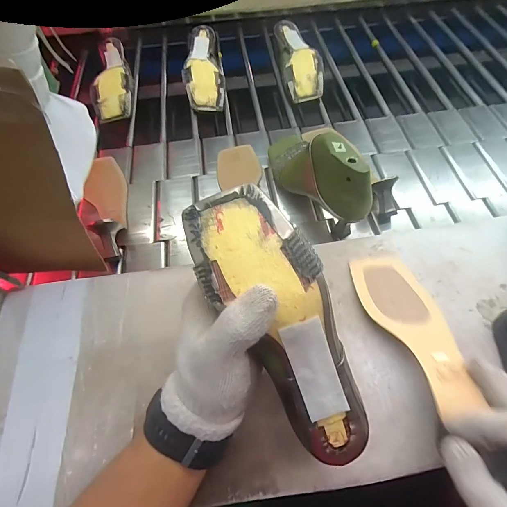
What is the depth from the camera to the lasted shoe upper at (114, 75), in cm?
65.3
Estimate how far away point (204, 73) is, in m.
0.632
